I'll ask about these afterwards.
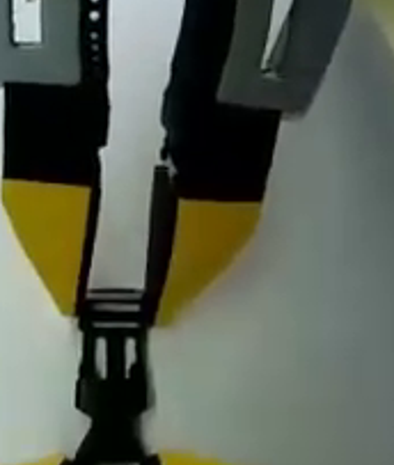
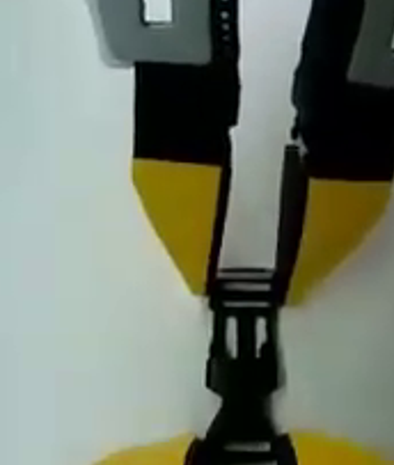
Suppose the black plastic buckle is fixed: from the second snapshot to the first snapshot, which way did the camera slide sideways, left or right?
right

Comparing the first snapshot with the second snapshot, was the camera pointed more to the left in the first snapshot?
no

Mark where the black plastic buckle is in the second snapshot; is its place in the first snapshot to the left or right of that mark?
left

